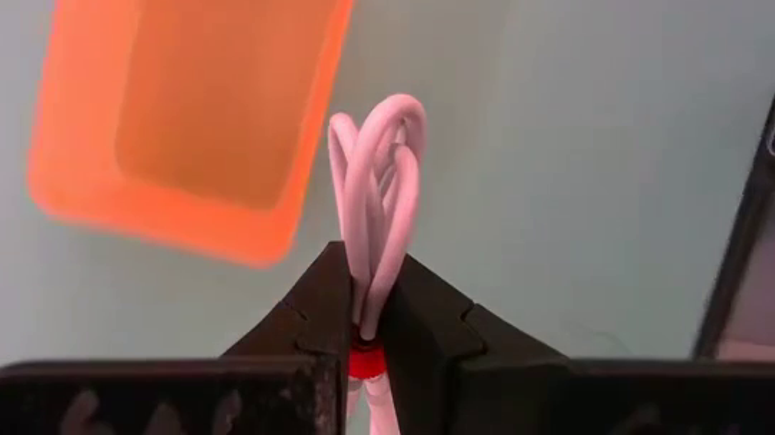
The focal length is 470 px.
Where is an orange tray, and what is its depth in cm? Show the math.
Pixel: (204, 77)
Opposite edges: (53, 29), (329, 96)
Size in pixels = √((329 - 53)² + (96 - 29)²) = 284 px
Physical size ≈ 16.9 cm
Depth = focal length · physical size / size in pixels = 470 · 16.9 / 284 = 28.0 cm
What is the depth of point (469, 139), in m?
0.289
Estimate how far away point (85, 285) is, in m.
0.298
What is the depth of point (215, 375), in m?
0.034
